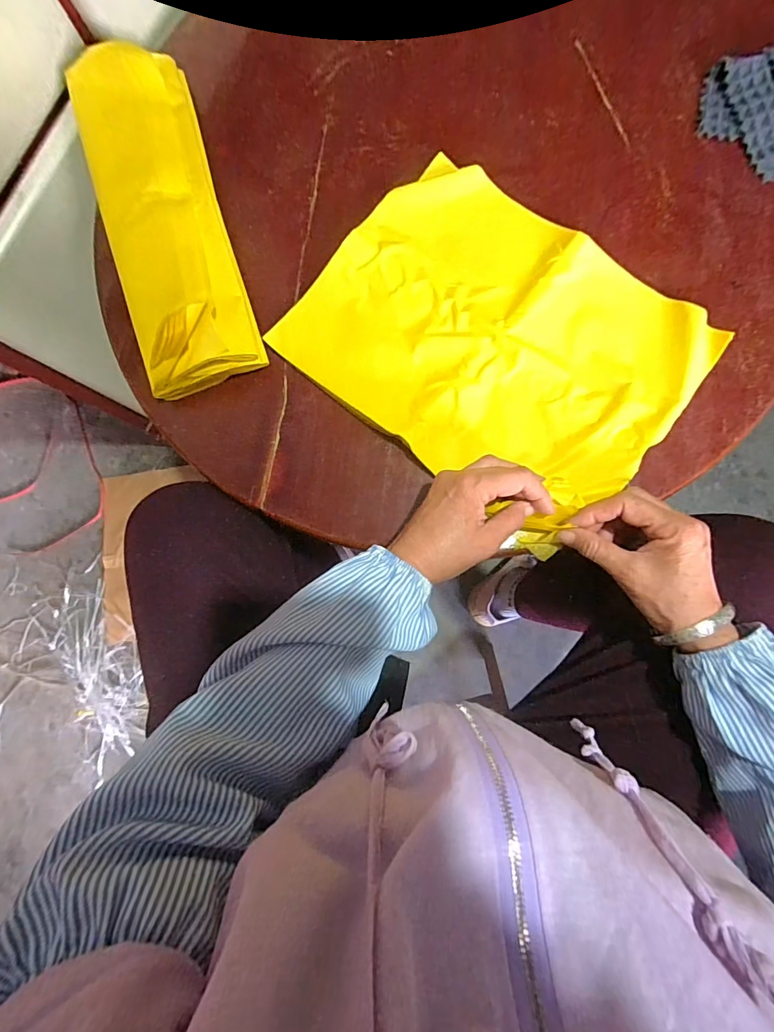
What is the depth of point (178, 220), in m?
0.393
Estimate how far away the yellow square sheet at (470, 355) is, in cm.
40.2
